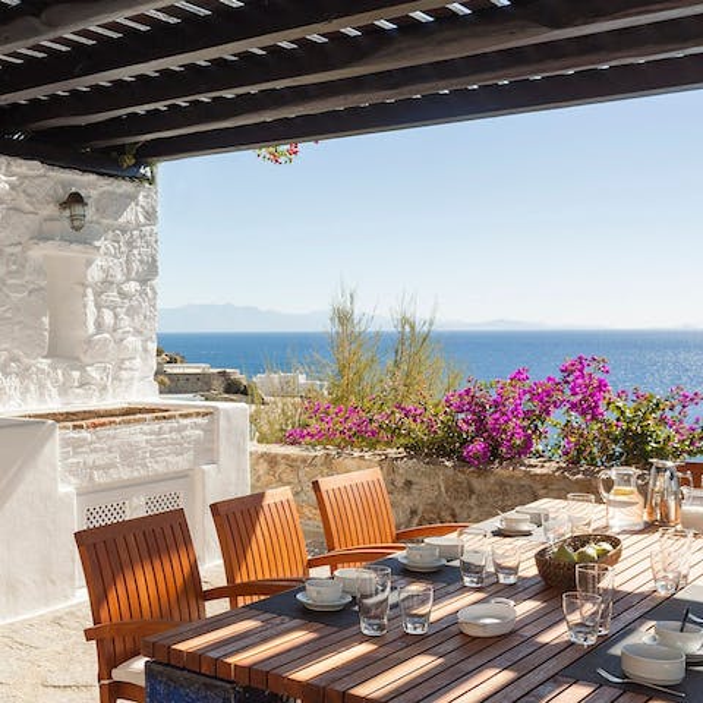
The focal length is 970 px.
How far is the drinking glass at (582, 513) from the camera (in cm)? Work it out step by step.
Opposite edges: (581, 492), (581, 533)
Actual span ≈ 14.9 cm
Span in pixels = 533 - 492 = 41 px
Distance = focal length × actual span / span in pixels = 970 × 14.9 / 41 = 352.5 cm
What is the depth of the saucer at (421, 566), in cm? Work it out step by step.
Opposite edges: (396, 558), (445, 565)
Actual span ≈ 14.7 cm
Span in pixels = √((445 - 396)² + (565 - 558)²) = 49 px
Distance = focal length × actual span / span in pixels = 970 × 14.7 / 49 = 291.0 cm
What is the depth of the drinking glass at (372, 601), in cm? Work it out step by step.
Opposite edges: (374, 565), (370, 636)
Actual span ≈ 16.7 cm
Span in pixels = √((374 - 370)² + (636 - 565)²) = 71 px
Distance = focal length × actual span / span in pixels = 970 × 16.7 / 71 = 228.2 cm
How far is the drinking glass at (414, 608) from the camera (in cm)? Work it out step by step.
Opposite edges: (416, 582), (416, 635)
Actual span ≈ 12.1 cm
Span in pixels = 635 - 582 = 53 px
Distance = focal length × actual span / span in pixels = 970 × 12.1 / 53 = 221.5 cm
